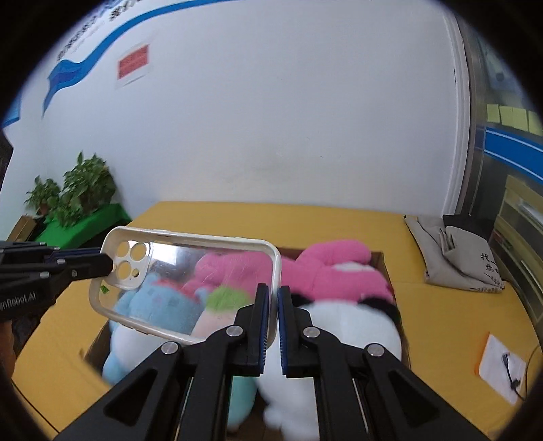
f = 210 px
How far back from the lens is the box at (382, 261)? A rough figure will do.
From where the picture was taken, the box at (382, 261) is about 39 cm away.
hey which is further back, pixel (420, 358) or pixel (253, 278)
For pixel (420, 358) versus pixel (253, 278), the deeper object is pixel (420, 358).
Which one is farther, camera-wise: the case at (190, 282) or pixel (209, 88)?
As for the case at (190, 282) and pixel (209, 88), the farther away is pixel (209, 88).
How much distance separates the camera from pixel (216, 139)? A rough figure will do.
From the lens, pixel (216, 139) is about 79 cm away.
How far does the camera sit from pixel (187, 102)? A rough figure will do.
The distance between the lens and pixel (187, 102) is 72 cm.
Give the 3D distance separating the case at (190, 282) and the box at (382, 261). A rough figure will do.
The straight-line distance between the case at (190, 282) and the box at (382, 261) is 38 cm.
